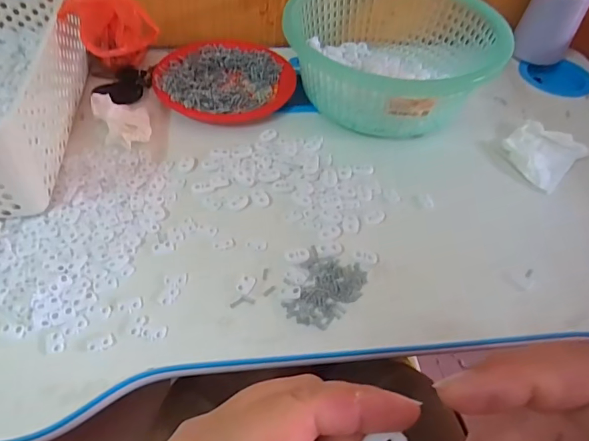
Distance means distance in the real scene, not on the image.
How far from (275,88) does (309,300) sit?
0.952 ft

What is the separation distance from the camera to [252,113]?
0.50 meters

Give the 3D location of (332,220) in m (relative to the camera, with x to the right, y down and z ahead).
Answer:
(0.035, 0.000, 0.412)

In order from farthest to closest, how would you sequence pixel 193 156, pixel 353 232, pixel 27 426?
1. pixel 193 156
2. pixel 353 232
3. pixel 27 426

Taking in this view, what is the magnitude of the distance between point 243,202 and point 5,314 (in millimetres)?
217

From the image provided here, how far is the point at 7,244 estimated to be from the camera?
1.202ft

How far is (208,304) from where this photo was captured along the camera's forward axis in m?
0.35

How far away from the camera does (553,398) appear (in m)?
0.12

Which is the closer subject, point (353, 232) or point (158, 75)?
point (353, 232)

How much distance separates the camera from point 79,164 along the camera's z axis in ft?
1.42

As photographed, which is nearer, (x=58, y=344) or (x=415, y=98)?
(x=58, y=344)

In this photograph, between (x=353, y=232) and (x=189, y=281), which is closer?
(x=189, y=281)

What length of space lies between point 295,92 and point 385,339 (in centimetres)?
31.2

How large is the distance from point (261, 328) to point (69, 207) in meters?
0.21

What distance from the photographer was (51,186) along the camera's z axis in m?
0.41

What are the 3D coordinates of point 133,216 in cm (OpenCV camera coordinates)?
(-14.9, -0.3, 39.7)

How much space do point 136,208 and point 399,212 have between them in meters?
0.25

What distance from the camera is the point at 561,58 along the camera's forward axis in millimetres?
608

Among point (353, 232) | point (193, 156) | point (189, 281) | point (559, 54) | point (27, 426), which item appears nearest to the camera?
point (27, 426)

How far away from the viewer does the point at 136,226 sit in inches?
15.40

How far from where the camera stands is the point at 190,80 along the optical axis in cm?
51.6

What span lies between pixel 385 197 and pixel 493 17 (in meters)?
0.24

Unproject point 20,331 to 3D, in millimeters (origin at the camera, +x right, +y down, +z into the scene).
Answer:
(-209, 85, 322)
